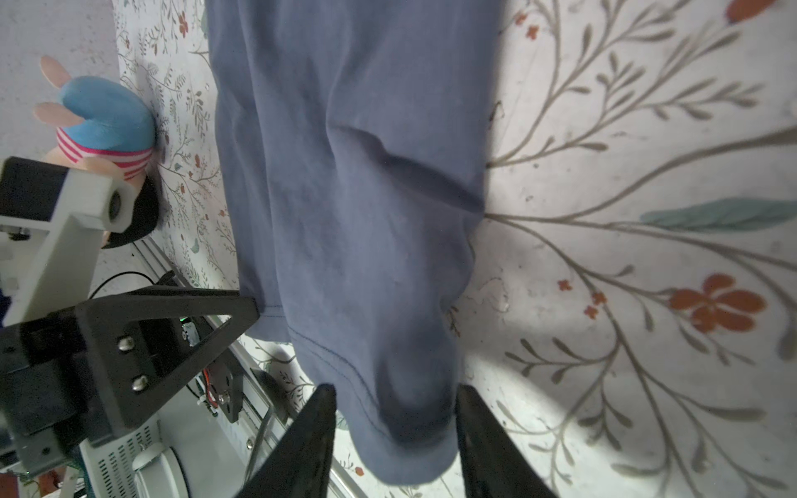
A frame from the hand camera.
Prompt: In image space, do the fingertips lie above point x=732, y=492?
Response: Yes.

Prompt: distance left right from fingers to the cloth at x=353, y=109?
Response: From here, 1.8 centimeters left.

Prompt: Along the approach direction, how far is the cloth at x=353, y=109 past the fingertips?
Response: The cloth at x=353, y=109: 6.1 centimeters.

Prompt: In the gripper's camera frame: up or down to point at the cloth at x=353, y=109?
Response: Up from the camera's view.

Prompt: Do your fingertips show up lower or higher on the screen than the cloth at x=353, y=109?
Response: The fingertips are lower in the image.

